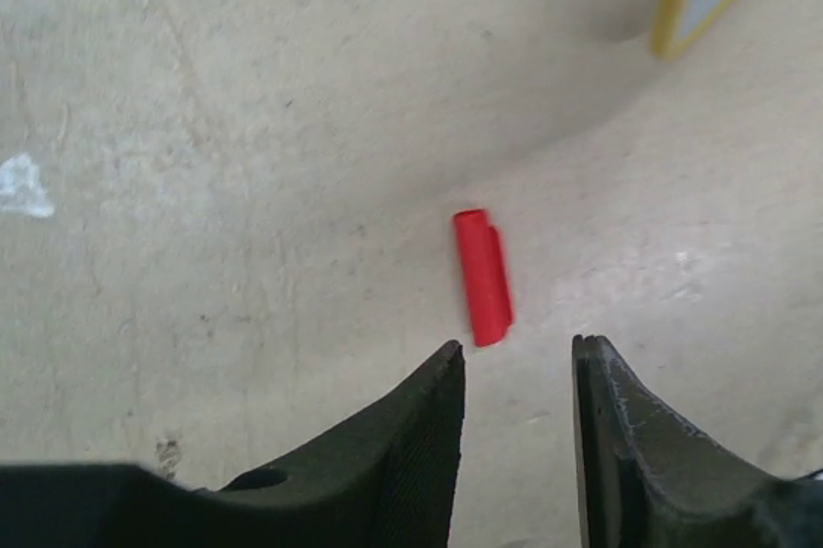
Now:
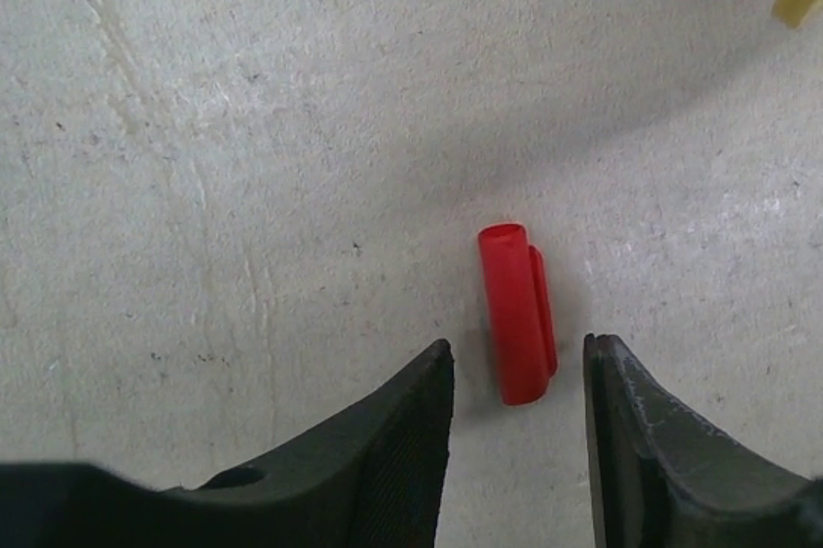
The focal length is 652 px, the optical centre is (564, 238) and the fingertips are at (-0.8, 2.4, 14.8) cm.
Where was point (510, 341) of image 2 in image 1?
[478, 300]
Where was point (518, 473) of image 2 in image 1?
[487, 410]
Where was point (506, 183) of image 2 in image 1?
[471, 179]
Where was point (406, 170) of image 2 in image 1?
[398, 170]
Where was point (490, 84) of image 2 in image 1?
[459, 106]
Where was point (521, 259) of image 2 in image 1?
[484, 237]
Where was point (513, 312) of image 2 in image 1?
[480, 278]
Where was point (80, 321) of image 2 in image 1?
[149, 291]
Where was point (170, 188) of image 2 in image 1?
[222, 186]
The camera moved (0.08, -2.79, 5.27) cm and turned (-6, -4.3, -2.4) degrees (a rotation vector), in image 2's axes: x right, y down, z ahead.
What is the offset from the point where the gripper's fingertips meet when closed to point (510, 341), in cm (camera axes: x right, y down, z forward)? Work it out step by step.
Match in image 1: (478, 300)
Lens distortion: small
Corrected for the turn = (478, 300) rotated by (6, 4.3, 2.4) degrees = (527, 229)
Shift in y = 229 − 341 = -112 px
Pixels from centre = 229 − 238 = -9 px
Depth = (focal length × move down − pixels from centre × move ahead) ÷ shift = (652 × (-2.79) − (-9) × 5.27) ÷ (-112) = (-1819.08 − (-47.43)) ÷ (-112) = -1771.65 ÷ (-112) = 15.8 cm
Right of the camera = (x − centre x) × depth ÷ focal length = (510 − 564) × 15.8 ÷ 652 = -1.3 cm
Down from the camera = (y − centre y) × depth ÷ focal length = (341 − 238) × 15.8 ÷ 652 = 2.5 cm
Offset = (right, down, depth) − fingertips = (-1.3, 2.5, 15.8) − (-0.8, 2.4, 14.8) = (-0.5, 0.1, 1.0) cm
If I closed now, would that point be between the fingertips? maybe
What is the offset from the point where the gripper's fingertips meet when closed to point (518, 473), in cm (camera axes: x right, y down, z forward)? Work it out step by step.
Match in image 1: (487, 410)
Lens distortion: small
Corrected for the turn = (487, 410) rotated by (6, 4.3, 2.4) degrees = (532, 336)
Shift in y = 336 − 473 = -137 px
Pixels from centre = 336 − 238 = 98 px
Depth = (focal length × move down − pixels from centre × move ahead) ÷ shift = (652 × (-2.79) − 98 × 5.27) ÷ (-137) = (-1819.08 − 516.46) ÷ (-137) = -2335.54 ÷ (-137) = 17.0 cm
Right of the camera = (x − centre x) × depth ÷ focal length = (518 − 564) × 17.0 ÷ 652 = -1.2 cm
Down from the camera = (y − centre y) × depth ÷ focal length = (473 − 238) × 17.0 ÷ 652 = 6.1 cm
Offset = (right, down, depth) − fingertips = (-1.2, 6.1, 17.0) − (-0.8, 2.4, 14.8) = (-0.4, 3.7, 2.2) cm
If I closed now, would that point be between the fingertips? no
